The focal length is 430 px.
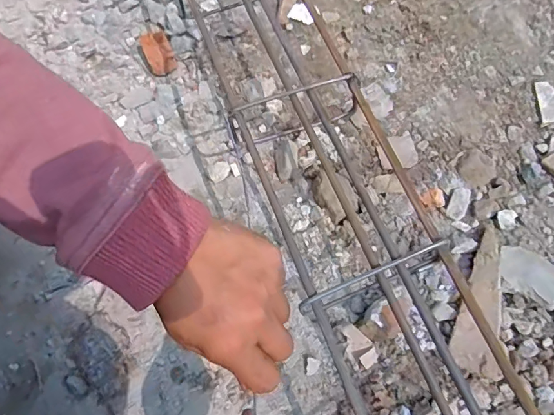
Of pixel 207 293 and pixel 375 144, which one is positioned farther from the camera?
pixel 375 144

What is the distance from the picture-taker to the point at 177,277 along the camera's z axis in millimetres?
241

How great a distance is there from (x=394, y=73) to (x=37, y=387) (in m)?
0.659

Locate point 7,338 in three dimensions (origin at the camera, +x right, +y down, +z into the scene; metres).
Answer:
(-0.326, 0.159, 0.522)

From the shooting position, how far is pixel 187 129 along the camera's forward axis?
2.219 ft

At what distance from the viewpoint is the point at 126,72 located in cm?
71.9

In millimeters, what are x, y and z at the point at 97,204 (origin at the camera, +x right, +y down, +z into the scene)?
(-92, -1, 221)

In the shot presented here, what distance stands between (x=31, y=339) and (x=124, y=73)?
1.413ft

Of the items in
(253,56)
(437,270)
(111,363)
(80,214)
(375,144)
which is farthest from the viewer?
(253,56)

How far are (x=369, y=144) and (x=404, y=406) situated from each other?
35.4 centimetres

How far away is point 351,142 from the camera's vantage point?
0.642 metres

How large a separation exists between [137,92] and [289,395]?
51.2 cm

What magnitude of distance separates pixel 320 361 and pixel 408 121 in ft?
1.236

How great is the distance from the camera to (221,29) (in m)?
0.741

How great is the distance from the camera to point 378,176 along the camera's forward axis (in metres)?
0.612

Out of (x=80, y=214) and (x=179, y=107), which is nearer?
(x=80, y=214)

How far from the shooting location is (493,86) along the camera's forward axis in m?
0.660

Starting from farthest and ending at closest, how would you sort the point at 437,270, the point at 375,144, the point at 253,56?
the point at 253,56 > the point at 375,144 > the point at 437,270

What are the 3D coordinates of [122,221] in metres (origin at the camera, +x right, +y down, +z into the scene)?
(-0.081, 0.007, 0.227)

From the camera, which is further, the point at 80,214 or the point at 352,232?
the point at 352,232

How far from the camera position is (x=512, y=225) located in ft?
1.861

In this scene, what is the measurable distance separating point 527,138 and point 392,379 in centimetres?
39.7

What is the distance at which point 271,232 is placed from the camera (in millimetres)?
585
